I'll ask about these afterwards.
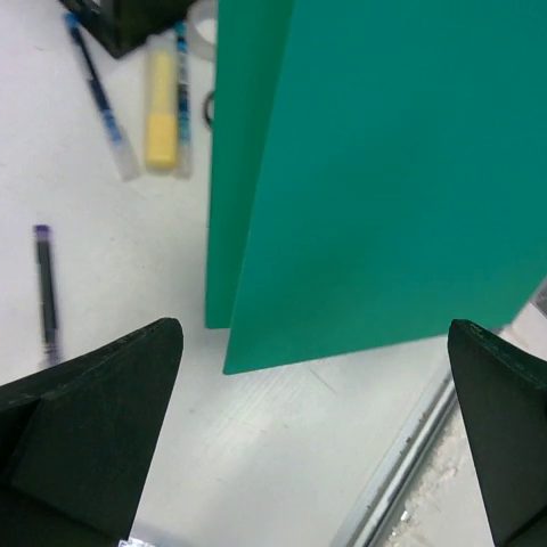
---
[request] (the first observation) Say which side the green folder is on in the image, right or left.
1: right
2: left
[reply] 1
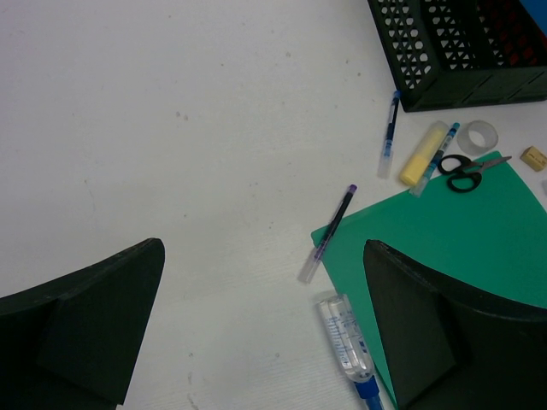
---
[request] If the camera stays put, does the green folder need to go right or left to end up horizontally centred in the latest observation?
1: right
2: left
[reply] 2
